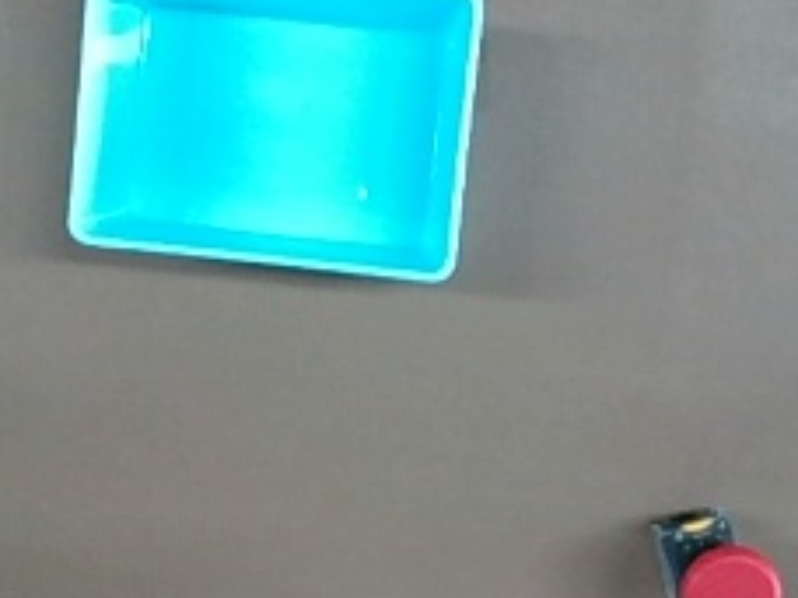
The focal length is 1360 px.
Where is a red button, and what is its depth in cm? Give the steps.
Location: (726, 592)
Endpoints: (680, 594), (782, 594)
Apparent span = 782 - 680 = 102 px
Real span ≈ 3.8 cm
Depth = focal length × real span / apparent span = 1360 × 3.8 / 102 = 50.7 cm
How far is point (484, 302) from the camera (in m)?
0.576
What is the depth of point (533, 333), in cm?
57.8
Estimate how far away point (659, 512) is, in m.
0.588
